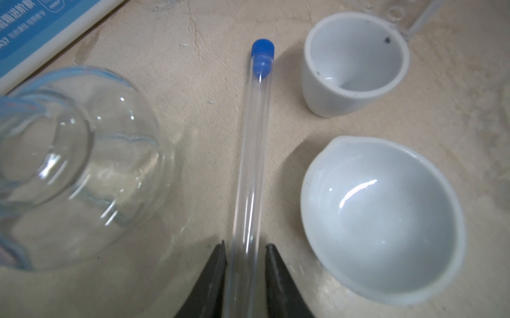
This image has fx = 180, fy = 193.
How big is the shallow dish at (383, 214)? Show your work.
Real size ≈ 6.5 cm
Edge pixels: (331, 274), (434, 165)
Size in pixels = √((434 − 331)² + (274 − 165)²) = 150 px
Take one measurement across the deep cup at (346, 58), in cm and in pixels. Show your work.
Real size ≈ 4.5 cm
Edge pixels: (324, 19), (372, 101)
Size in pixels = √((372 − 324)² + (101 − 19)²) = 95 px
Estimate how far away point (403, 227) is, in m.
0.085
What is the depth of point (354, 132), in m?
0.110
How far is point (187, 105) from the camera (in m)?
0.126
